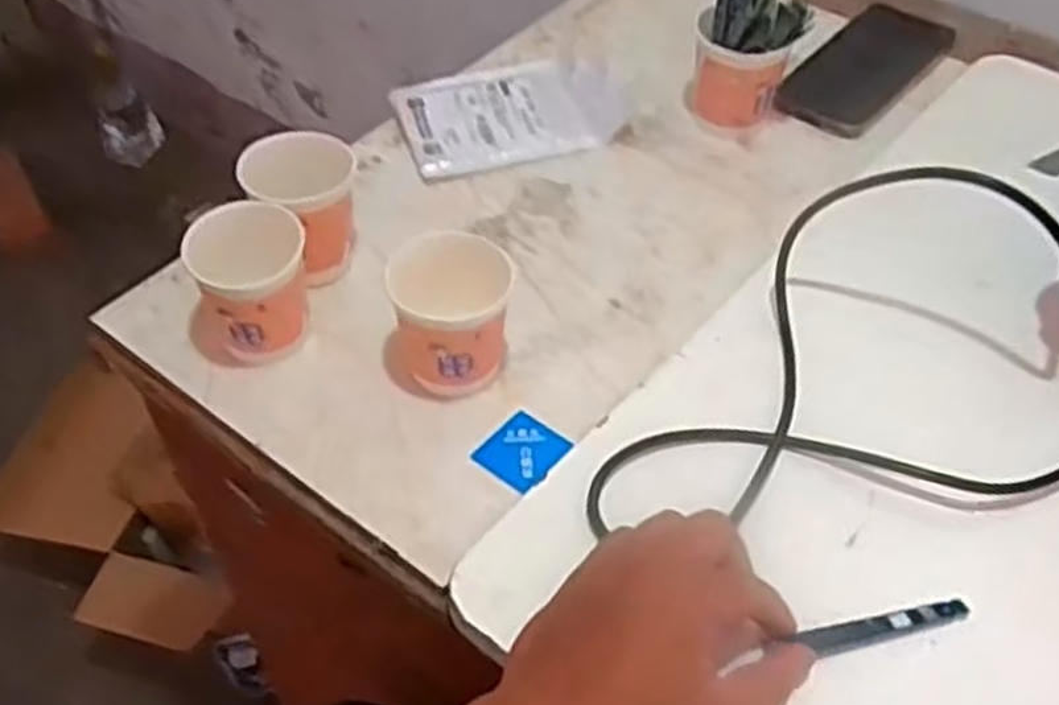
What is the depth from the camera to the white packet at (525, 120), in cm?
75.0
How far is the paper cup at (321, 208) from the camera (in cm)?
63.2
